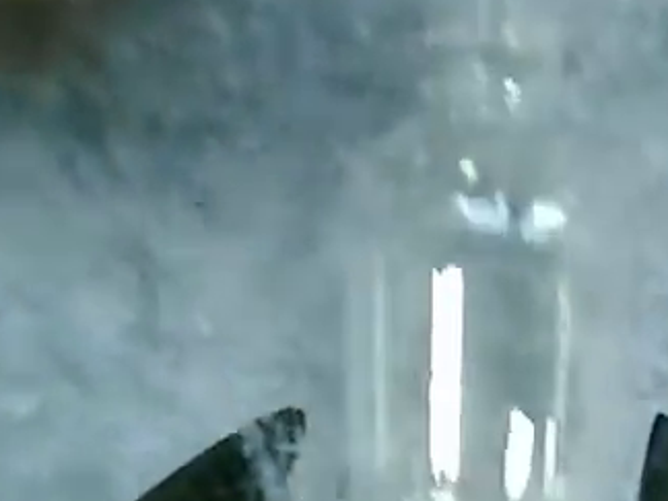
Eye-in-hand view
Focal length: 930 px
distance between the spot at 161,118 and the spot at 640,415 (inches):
4
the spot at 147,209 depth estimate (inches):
6
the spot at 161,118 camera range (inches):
6
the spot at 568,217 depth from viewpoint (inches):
6
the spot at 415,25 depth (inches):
6
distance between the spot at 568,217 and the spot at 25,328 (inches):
4
